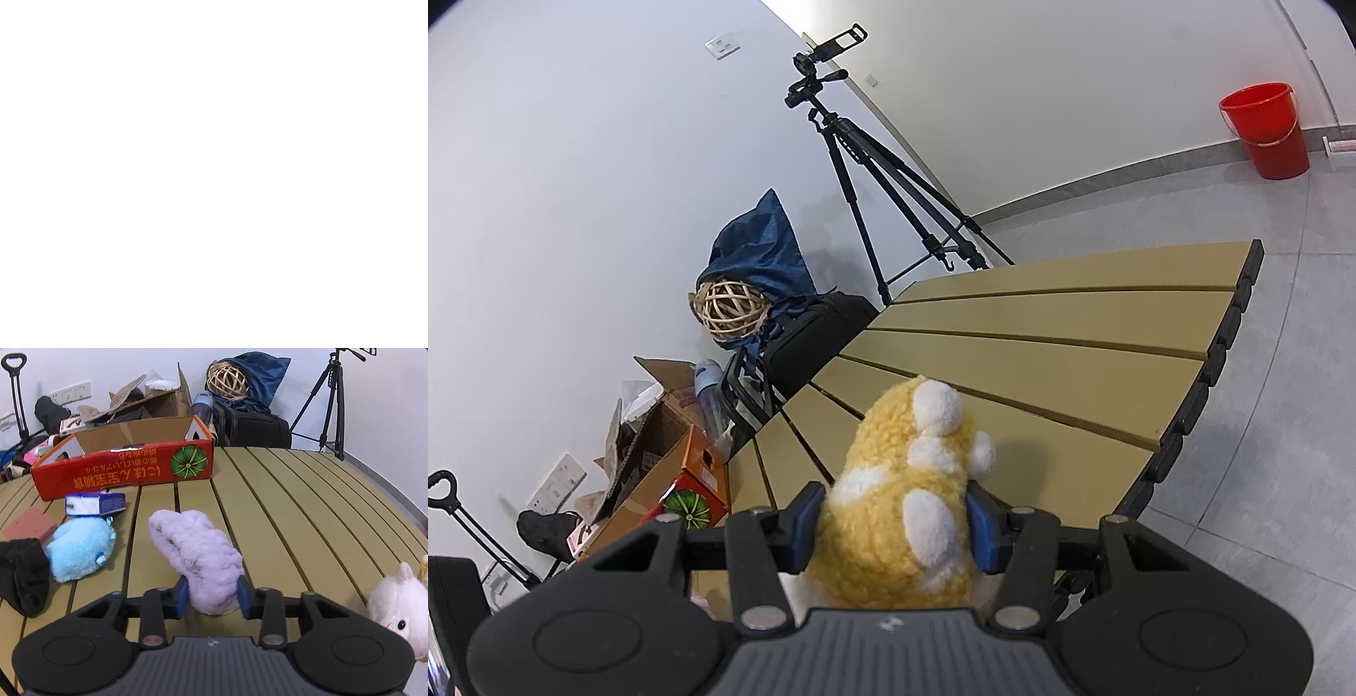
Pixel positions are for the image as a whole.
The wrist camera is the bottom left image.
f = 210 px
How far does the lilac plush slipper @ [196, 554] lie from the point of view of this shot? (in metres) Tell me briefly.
Around 0.126 meters.
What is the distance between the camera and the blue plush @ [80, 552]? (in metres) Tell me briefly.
The camera is 0.166 meters from the blue plush @ [80, 552].
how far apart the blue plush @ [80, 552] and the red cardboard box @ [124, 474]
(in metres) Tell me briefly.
It comes to 0.172 meters.
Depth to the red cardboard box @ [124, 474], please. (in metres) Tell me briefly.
Somewhere near 0.302 meters.
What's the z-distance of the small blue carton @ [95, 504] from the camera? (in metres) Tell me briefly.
Its depth is about 0.197 meters.
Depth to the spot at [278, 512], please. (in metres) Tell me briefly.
Depth: 0.278 meters.
